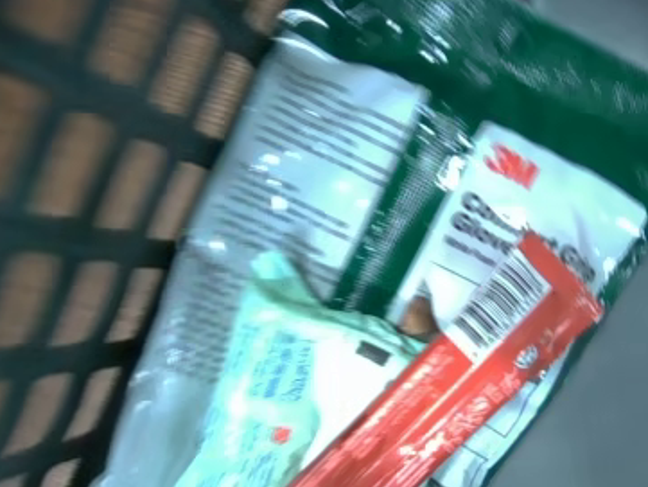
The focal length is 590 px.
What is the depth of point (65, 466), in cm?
20.4
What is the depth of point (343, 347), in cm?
17.3
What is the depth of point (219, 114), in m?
0.189
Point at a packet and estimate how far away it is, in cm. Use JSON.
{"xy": [534, 309], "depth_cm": 17.2}
